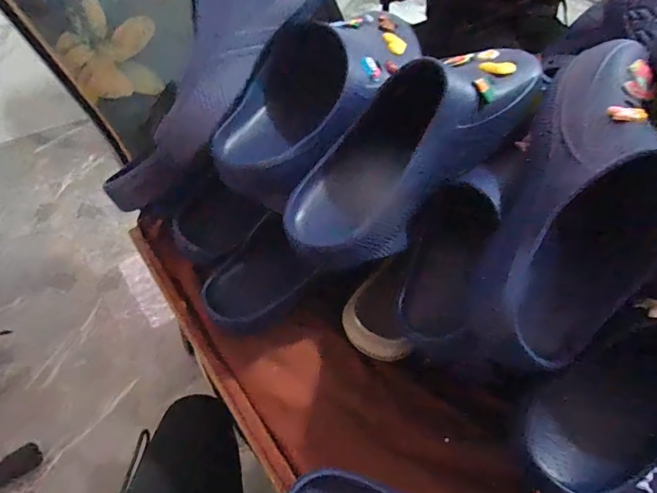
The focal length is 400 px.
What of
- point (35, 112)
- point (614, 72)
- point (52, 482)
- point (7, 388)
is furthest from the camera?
point (35, 112)

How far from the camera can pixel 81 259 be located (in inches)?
50.21

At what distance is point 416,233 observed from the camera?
403 mm

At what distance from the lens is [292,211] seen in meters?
0.350

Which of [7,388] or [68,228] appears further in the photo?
[68,228]

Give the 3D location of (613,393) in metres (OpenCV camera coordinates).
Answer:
(0.249, 0.129, 0.351)

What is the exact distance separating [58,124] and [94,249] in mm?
703

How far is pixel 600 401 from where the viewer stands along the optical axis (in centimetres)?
35.3

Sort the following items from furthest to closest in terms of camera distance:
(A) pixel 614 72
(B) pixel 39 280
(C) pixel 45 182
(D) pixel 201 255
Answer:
(C) pixel 45 182 → (B) pixel 39 280 → (D) pixel 201 255 → (A) pixel 614 72

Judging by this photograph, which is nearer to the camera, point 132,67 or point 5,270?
point 132,67

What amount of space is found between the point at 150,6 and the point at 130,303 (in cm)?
81.4

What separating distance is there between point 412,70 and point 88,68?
1.276 ft

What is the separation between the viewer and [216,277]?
47.1 cm

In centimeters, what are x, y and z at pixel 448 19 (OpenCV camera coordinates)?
(37.6, -71.0, 125.6)

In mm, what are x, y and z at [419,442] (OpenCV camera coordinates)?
(95, 205, 418)

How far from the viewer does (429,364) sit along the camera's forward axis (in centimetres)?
43.0

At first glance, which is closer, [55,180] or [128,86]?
[128,86]

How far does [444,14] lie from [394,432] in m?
1.284

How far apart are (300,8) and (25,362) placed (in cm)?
110.2

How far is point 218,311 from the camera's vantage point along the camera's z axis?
45.6cm

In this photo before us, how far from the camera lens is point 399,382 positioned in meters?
0.436

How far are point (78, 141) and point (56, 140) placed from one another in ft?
0.337

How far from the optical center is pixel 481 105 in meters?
0.343
